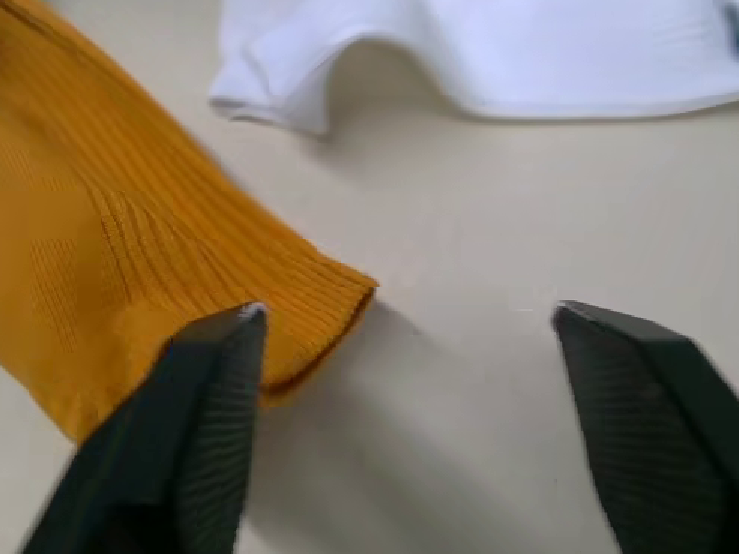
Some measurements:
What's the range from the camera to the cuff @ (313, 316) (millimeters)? approx. 134 mm
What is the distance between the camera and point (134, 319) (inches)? approx. 5.2 in
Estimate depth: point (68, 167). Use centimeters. approx. 14.8 cm
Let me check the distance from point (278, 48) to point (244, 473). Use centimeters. approx. 11.2 cm
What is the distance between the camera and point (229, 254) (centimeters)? approx. 14.2 cm
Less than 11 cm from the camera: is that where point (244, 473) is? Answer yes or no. yes
